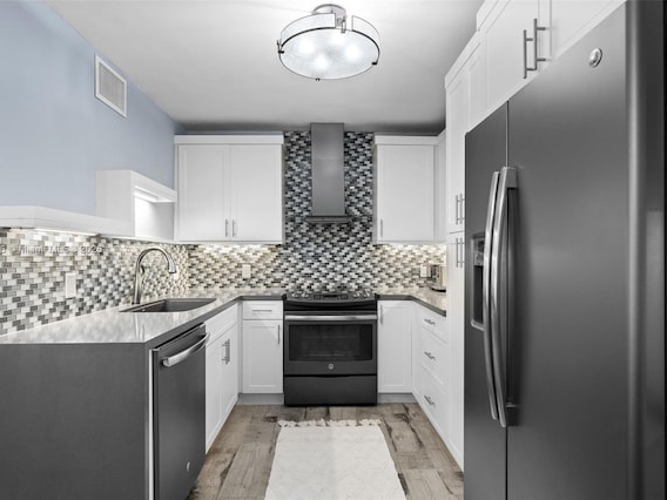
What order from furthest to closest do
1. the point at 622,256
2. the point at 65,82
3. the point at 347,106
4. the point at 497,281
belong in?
1. the point at 347,106
2. the point at 65,82
3. the point at 497,281
4. the point at 622,256

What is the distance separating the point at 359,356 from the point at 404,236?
115 centimetres

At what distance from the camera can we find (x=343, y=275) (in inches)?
168

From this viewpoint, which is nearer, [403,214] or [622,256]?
[622,256]

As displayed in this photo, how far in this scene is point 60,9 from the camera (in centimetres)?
210

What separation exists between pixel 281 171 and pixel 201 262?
119cm

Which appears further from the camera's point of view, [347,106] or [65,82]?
[347,106]

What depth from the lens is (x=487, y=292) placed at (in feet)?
3.84

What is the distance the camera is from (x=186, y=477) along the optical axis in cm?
204

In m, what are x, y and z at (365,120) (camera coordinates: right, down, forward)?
(0.29, -1.17, 3.89)

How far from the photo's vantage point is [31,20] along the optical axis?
1945 mm

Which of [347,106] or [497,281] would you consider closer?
[497,281]

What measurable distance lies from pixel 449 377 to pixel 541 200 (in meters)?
1.83

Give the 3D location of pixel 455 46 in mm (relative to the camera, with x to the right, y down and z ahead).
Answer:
(687, -1153, 2463)

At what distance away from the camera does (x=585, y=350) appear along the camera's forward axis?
883mm

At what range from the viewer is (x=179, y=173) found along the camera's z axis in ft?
12.7

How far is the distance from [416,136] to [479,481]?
3.14 m

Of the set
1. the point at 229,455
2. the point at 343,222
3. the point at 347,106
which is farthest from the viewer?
the point at 343,222

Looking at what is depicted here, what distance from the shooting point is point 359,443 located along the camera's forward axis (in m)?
2.86

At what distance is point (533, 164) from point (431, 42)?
65.4 inches

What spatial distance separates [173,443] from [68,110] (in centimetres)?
172

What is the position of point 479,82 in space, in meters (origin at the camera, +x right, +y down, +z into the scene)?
(0.68, -0.78, 2.02)

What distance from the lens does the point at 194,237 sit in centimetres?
389
